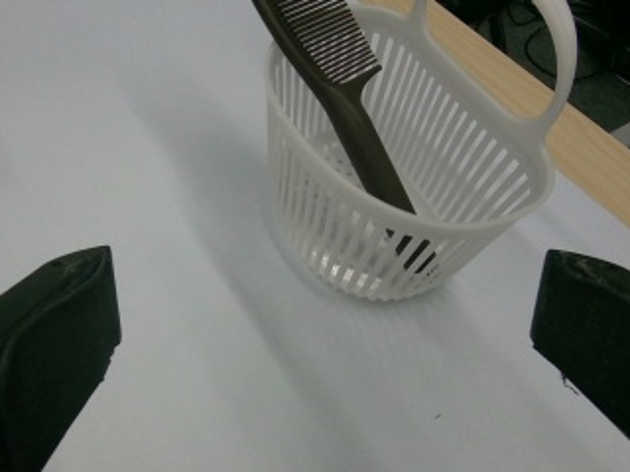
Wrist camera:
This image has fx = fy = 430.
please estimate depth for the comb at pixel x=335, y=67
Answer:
20.7 centimetres
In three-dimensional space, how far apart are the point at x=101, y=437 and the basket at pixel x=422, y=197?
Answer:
21.4 centimetres
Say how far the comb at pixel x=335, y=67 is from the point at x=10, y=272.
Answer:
20.5 centimetres
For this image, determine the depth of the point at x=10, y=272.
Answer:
22.5 centimetres
